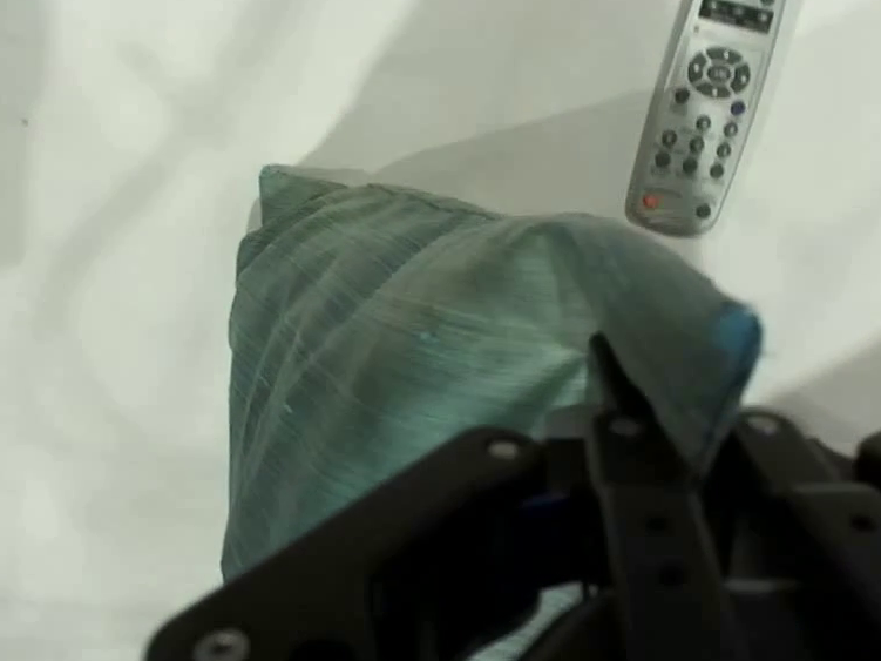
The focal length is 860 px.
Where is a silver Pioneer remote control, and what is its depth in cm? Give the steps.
Pixel: (703, 109)
Endpoints: (671, 40), (768, 67)
Size in the image = sqrt((768 - 671)^2 + (67 - 40)^2) = 101 px
Physical size: about 5.1 cm
Distance = focal length * physical size / size in the image = 860 * 5.1 / 101 = 43.4 cm
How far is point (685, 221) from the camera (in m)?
0.450
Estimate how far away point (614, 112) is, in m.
0.435
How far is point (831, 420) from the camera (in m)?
0.487
